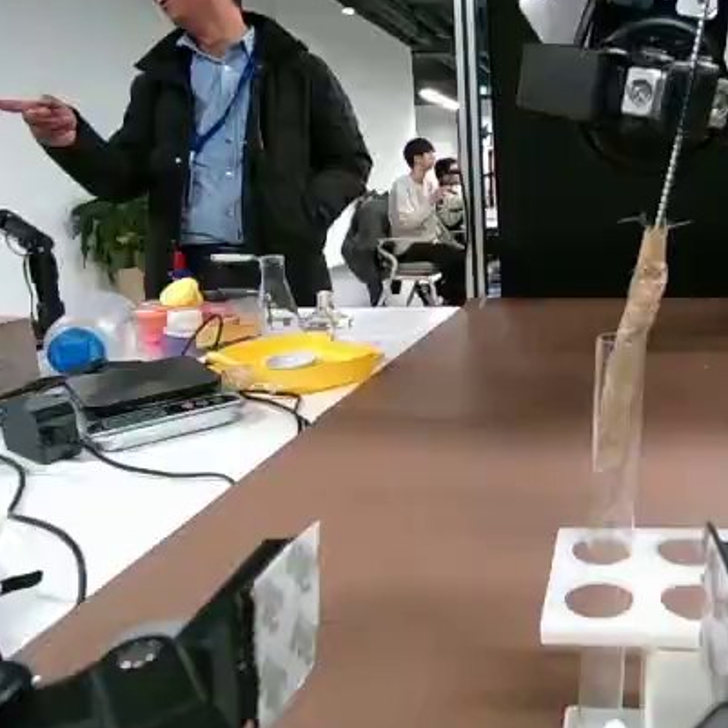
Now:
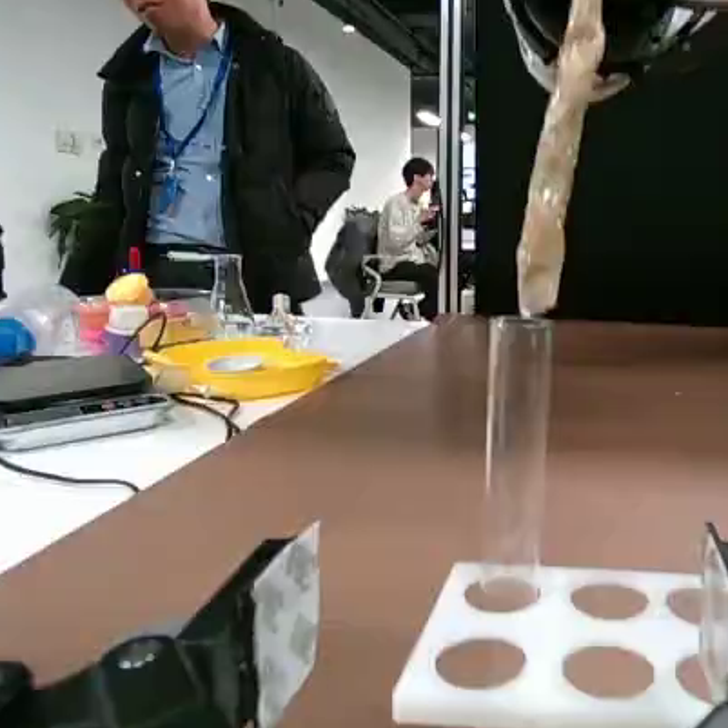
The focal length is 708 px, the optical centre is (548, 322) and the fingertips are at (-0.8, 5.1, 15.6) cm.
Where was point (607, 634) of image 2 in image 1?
[690, 576]
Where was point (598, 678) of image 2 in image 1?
[690, 607]
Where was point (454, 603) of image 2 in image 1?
[567, 558]
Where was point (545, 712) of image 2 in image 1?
[655, 632]
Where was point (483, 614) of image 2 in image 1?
[591, 565]
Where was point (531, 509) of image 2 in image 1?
[627, 486]
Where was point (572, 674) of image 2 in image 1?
[670, 605]
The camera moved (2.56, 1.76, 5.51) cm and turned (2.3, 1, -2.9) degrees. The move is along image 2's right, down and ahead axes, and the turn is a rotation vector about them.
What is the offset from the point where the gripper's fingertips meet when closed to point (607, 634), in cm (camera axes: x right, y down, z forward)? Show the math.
Same point in image 1: (690, 576)
Lens distortion: small
Corrected for the turn = (690, 576) rotated by (-2.3, -1, 2.9) degrees = (665, 614)
Parallax in x = 665 - 607 = 58 px
Pixels from centre = 665 - 548 = 117 px
Depth = (focal length * move right - pixels from centre * move ahead) / parallax = (708 * 2.56 - 117 * 5.51) / 58 = (1812.48 - 644.67) / 58 = 1167.81 / 58 = 20.1 cm
Right of the camera = (x - centre x) * depth / focal length = (607 - 548) * 20.1 / 708 = 1.7 cm
Down from the camera = (y - centre y) * depth / focal length = (634 - 322) * 20.1 / 708 = 8.9 cm
From the fingertips = (right, down, depth) - fingertips = (1.7, 8.9, 20.1) - (-0.8, 5.1, 15.6) = (2.5, 3.8, 4.5) cm
Between the fingers? no
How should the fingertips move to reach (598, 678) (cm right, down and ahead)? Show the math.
Same point in image 1: (690, 607)
Lens distortion: small
Corrected for the turn = (690, 607) rotated by (-2.3, -1, 2.9) degrees = (664, 646)
Parallax in x = 664 - 598 = 66 px
Pixels from centre = 664 - 548 = 116 px
Depth = (focal length * move right - pixels from centre * move ahead) / parallax = (708 * 2.56 - 116 * 5.51) / 66 = (1812.48 - 639.16) / 66 = 1173.32 / 66 = 17.8 cm
Right of the camera = (x - centre x) * depth / focal length = (598 - 548) * 17.8 / 708 = 1.3 cm
Down from the camera = (y - centre y) * depth / focal length = (678 - 322) * 17.8 / 708 = 9.0 cm
From the fingertips = (right, down, depth) - fingertips = (1.3, 9.0, 17.8) - (-0.8, 5.1, 15.6) = (2.1, 3.9, 2.2) cm
Between the fingers? no
